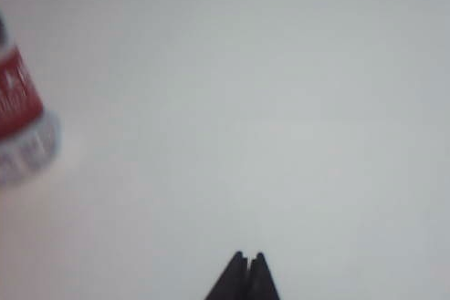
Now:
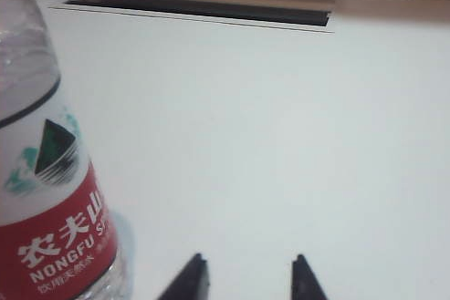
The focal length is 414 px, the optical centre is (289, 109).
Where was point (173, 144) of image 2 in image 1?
[86, 61]
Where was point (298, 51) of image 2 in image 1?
out of view
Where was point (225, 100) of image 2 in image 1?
[127, 31]
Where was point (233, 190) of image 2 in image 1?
[132, 81]
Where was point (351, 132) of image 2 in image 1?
[223, 40]
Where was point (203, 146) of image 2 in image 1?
[109, 59]
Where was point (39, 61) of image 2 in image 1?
out of view
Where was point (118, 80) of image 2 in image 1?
[37, 26]
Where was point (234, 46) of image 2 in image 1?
out of view
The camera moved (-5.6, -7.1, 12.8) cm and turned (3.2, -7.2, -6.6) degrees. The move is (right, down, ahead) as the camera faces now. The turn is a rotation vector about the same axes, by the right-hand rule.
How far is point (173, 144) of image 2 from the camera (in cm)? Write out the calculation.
Same point in image 1: (86, 61)
Lens distortion: small
Corrected for the turn = (86, 61) rotated by (-3.2, 7.2, 6.6) degrees = (153, 67)
Parallax in y = 67 − 144 = -77 px
Pixels from centre = 67 − 109 = -42 px
Depth = (focal length × move down − pixels from centre × move ahead) / parallax = (414 × (-7.1) − (-42) × 12.8) / (-77) = (-2939.4 − (-537.6)) / (-77) = -2401.8 / (-77) = 31.2 cm
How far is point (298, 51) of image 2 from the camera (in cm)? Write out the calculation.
Same point in image 1: out of view, so can't triangulate
Depth ≈ 45.5 cm
